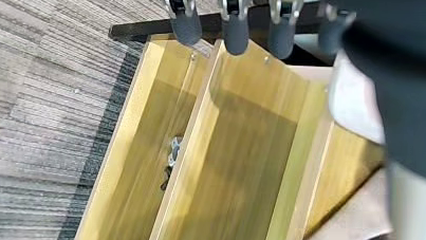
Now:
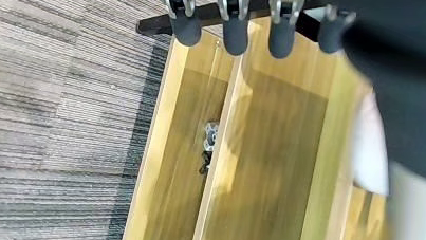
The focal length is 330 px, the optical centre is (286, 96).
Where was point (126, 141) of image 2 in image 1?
[85, 149]
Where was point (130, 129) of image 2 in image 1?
[91, 137]
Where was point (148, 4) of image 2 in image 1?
[124, 10]
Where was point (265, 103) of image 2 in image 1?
[233, 121]
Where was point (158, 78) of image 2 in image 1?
[126, 86]
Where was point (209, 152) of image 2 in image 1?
[172, 167]
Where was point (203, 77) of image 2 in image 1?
[173, 90]
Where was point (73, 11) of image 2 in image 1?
[41, 8]
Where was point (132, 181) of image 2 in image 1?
[88, 192]
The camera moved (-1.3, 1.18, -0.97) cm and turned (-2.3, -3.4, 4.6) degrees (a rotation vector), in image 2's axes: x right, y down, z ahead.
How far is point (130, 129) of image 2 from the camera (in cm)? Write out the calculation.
Match in image 1: (91, 137)
Lens distortion: small
Corrected for the turn = (91, 137) rotated by (2.3, 3.4, -4.6) degrees = (121, 137)
Shift in x = 121 - 130 = -9 px, too small to triangulate
Depth by eye ≈ 63.5 cm
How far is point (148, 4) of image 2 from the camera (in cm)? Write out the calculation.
Match in image 1: (124, 10)
Lens distortion: small
Corrected for the turn = (124, 10) rotated by (2.3, 3.4, -4.6) degrees = (139, 11)
Shift in x = 139 - 148 = -9 px, too small to triangulate
Depth by eye ≈ 63.6 cm
